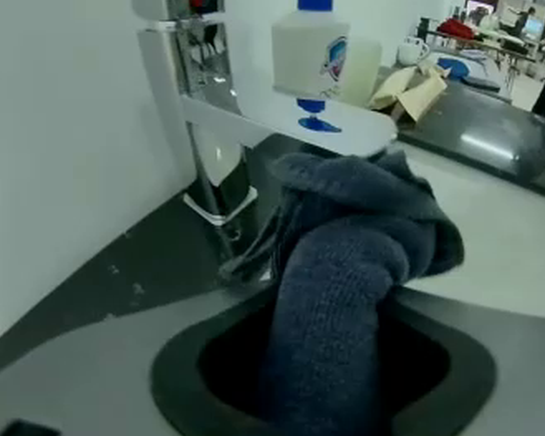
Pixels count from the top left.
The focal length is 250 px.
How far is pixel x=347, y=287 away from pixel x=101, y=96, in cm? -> I get 20.8 cm.
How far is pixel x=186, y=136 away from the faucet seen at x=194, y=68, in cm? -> I get 4.4 cm.
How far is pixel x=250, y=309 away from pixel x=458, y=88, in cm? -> I get 56.6 cm.
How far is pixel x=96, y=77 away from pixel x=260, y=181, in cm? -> I get 16.9 cm.
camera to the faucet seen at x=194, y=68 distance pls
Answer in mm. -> Its depth is about 120 mm.
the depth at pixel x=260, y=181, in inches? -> It's 9.8 in away.
